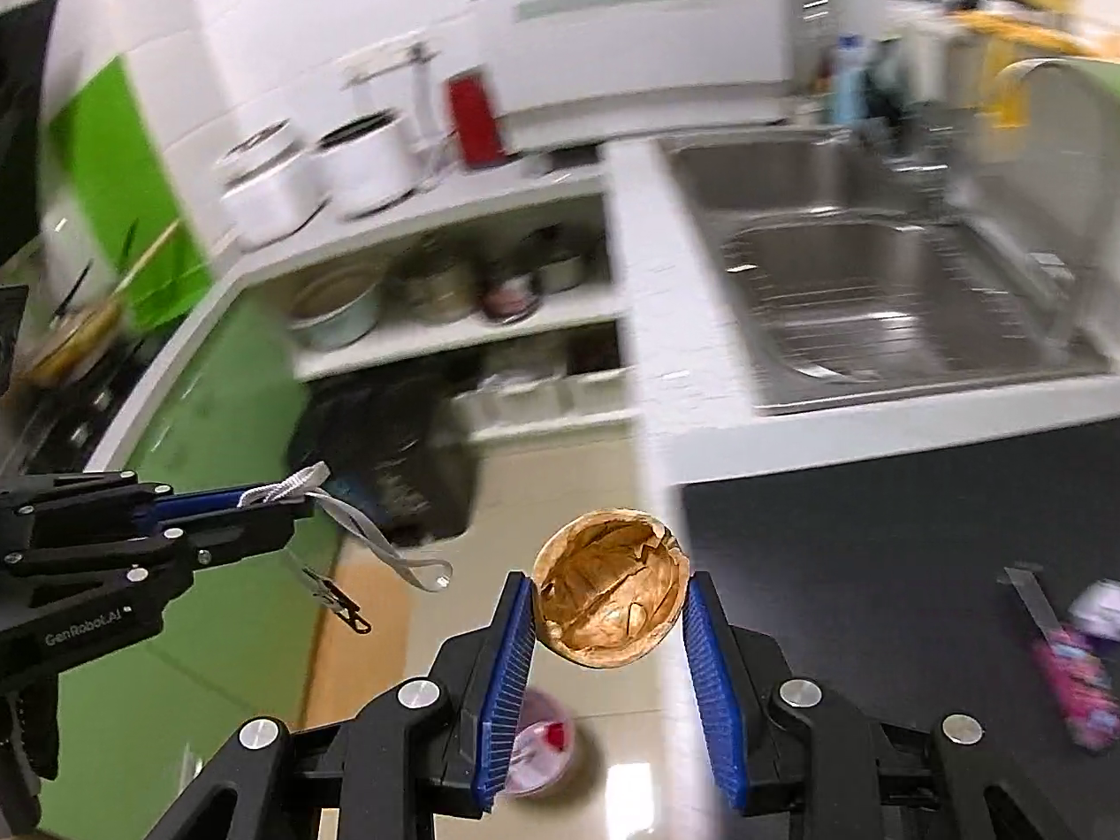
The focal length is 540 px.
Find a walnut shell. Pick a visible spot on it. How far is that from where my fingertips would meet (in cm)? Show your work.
Where the fingertips would meet: at (614, 609), depth ≈ 12.9 cm
Walnut shell: at (612, 578), depth ≈ 12.2 cm
Forward = object depth - fingertip depth = 12.2 - 12.9 = -0.7 cm
Right of the fingertips ≈ -0.1 cm
Down from the fingertips ≈ -0.9 cm
Total distance = √(forward² + right² + down²) = √((-0.7)² + (-0.1)² + (-0.9)²) = 1.1 cm
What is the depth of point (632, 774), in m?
0.94
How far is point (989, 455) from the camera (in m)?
0.33
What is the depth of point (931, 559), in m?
0.29
